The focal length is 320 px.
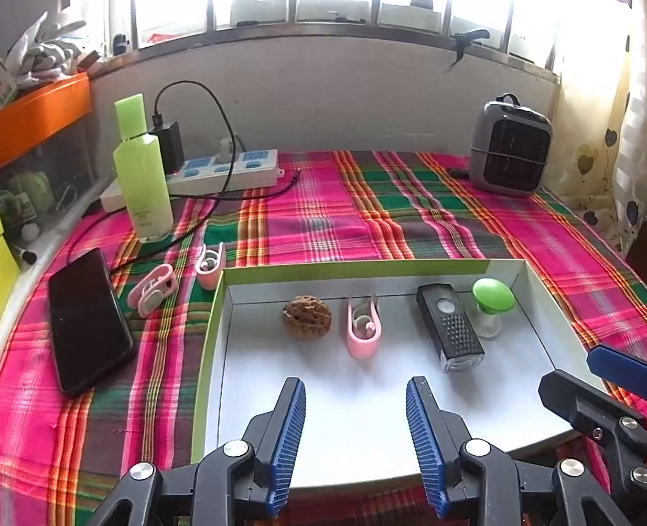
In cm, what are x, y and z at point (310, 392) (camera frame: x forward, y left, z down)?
(18.2, 0.9, 7.7)

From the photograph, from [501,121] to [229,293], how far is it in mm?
377

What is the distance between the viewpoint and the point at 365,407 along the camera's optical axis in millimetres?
174

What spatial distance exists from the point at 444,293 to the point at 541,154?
0.311m

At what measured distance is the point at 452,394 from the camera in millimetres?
178

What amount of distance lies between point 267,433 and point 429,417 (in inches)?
1.89

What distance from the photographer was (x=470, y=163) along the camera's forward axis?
405mm

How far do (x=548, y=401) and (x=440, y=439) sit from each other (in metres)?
0.074

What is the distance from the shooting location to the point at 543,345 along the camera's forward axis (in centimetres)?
20.0

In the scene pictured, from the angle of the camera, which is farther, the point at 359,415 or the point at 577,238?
the point at 577,238

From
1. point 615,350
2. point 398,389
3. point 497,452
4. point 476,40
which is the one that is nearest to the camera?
point 497,452

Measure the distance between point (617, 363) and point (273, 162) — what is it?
0.400 m

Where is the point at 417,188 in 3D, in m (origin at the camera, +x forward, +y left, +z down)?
(0.405, -0.121, -0.101)

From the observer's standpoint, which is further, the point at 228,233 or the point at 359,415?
the point at 228,233

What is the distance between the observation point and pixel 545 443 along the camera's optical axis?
123 millimetres

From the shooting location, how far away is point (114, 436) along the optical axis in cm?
15.2

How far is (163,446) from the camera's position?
151 mm

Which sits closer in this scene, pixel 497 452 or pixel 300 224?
pixel 497 452

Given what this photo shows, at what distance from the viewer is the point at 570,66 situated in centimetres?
45.3

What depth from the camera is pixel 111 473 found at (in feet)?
0.436

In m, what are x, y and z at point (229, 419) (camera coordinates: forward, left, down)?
(0.166, 0.057, 0.088)

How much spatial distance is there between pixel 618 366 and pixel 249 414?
0.685 feet

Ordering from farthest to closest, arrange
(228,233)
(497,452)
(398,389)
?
(228,233) > (398,389) > (497,452)
